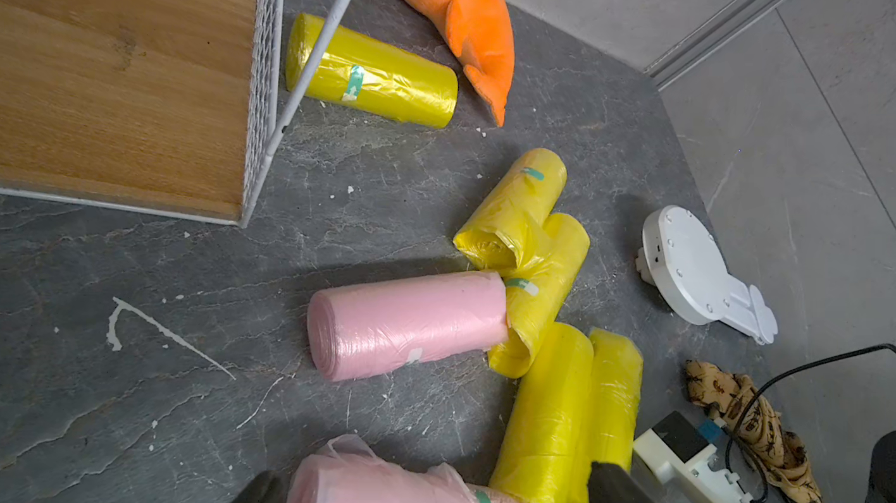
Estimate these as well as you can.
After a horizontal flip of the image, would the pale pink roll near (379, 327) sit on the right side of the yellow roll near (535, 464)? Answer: Yes
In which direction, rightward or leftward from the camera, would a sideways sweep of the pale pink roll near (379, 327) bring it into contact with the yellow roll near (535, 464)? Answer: Rightward
